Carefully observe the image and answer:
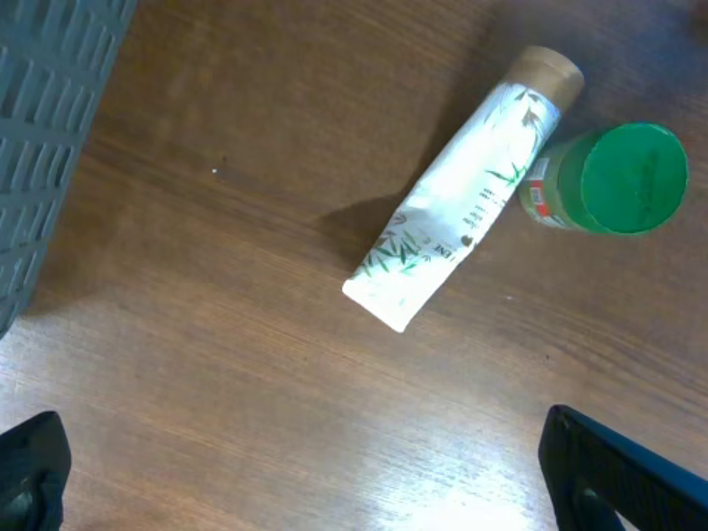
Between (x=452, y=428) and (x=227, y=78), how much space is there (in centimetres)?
32.3

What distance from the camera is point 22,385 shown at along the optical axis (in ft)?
1.143

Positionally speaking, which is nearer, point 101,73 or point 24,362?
point 101,73

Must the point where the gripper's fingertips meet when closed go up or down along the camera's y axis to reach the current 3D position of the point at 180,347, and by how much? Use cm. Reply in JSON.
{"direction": "down", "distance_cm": 3.0}

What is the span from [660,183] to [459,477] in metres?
0.266

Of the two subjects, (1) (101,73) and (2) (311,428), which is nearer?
(1) (101,73)

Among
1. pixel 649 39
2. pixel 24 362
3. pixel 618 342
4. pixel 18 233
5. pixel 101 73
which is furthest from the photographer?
pixel 618 342

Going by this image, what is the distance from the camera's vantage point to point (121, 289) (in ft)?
1.142

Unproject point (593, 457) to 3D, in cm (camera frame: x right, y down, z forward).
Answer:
(4.0, 3.2, 8.3)

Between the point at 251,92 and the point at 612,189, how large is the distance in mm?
244

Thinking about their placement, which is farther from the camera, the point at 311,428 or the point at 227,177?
the point at 311,428

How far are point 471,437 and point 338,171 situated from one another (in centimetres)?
24.1

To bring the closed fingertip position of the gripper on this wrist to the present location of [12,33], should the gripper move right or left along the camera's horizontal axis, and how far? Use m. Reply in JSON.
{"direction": "left", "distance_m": 0.128}

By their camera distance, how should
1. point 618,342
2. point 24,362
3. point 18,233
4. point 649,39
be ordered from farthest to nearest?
point 618,342
point 649,39
point 24,362
point 18,233

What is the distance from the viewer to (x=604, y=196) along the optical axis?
0.297 m

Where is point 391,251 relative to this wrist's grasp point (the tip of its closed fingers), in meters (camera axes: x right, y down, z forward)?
(0.035, -0.044, 0.241)

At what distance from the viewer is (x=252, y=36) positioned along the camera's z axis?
1.098 feet

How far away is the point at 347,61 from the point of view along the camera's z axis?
34.6 cm

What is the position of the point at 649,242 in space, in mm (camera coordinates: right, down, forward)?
(230, -18, 396)

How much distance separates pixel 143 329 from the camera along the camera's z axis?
355 mm

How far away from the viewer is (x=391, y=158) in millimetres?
360

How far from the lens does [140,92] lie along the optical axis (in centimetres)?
33.0

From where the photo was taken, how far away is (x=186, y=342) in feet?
1.183

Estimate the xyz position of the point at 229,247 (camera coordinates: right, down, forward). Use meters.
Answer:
(-0.095, -0.014, 0.354)

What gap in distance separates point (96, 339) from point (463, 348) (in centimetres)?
28.7

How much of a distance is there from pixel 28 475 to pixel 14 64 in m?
0.189

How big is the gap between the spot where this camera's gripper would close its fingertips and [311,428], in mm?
306
